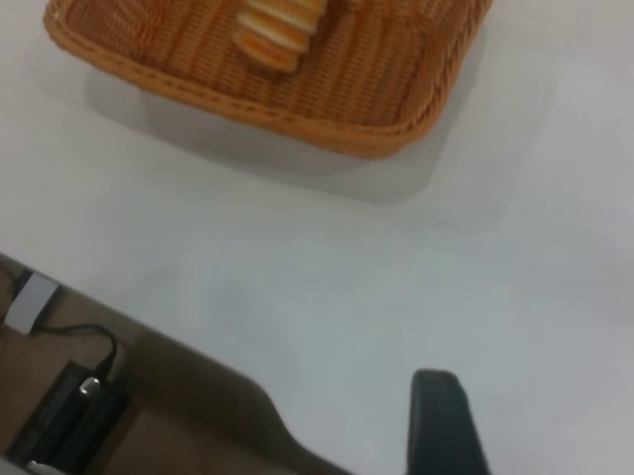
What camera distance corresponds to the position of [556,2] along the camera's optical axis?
58.3 centimetres

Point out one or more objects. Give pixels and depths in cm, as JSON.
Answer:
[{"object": "small white adapter", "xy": [30, 303], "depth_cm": 139.3}, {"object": "black box", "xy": [69, 413], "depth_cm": 125.2}, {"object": "basket", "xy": [374, 73], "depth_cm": 55.3}, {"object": "bread", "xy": [281, 17], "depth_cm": 51.7}]

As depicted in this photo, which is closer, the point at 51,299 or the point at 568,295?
the point at 568,295

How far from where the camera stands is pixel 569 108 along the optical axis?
0.545 metres

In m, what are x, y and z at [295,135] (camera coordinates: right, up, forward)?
(-0.015, 0.069, 0.467)

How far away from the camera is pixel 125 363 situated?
1354 mm

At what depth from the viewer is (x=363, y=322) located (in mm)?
487

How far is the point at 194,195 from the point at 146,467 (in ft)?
2.960

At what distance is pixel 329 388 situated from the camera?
18.51 inches

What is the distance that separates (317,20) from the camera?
0.532 metres

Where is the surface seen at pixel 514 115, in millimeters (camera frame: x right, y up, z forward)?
(153, 95, 545)

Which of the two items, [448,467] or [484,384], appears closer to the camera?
[448,467]

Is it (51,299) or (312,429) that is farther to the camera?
(51,299)

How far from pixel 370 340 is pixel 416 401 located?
0.370m

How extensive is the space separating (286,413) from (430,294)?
13.1cm

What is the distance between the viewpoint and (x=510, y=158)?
531 mm

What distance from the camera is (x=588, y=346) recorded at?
47.4 cm

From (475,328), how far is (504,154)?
14.0 centimetres
